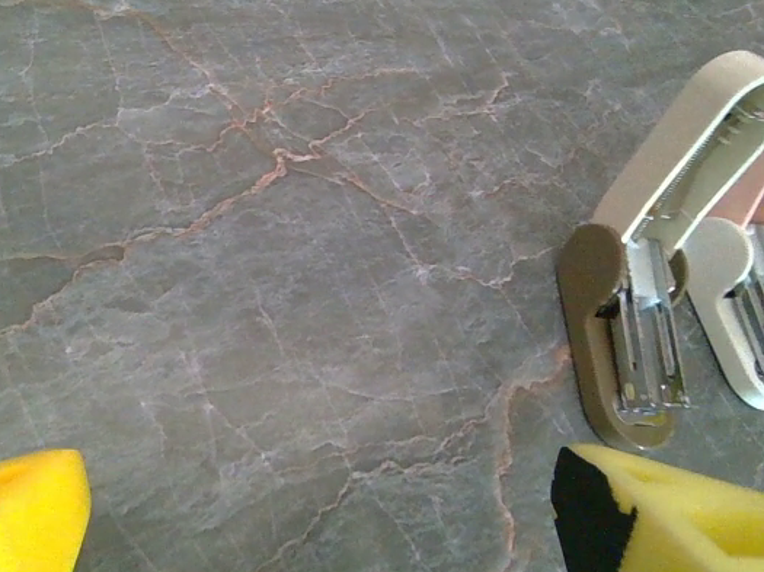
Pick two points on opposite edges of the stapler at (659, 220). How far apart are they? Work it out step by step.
Actual size ≈ 10.5 cm
Endpoints: (592, 427), (713, 59)
Size in pixels = √((713 - 592)² + (427 - 59)²) = 387 px
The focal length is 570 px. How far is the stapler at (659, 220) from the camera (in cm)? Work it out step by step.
Distance = focal length × actual size / size in pixels = 570 × 10.5 / 387 = 15.5 cm
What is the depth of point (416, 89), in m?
0.200
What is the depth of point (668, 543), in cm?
6.3
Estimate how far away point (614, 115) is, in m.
0.235
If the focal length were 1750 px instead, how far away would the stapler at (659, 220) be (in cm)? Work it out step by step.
Distance = focal length × actual size / size in pixels = 1750 × 10.5 / 387 = 47.5 cm
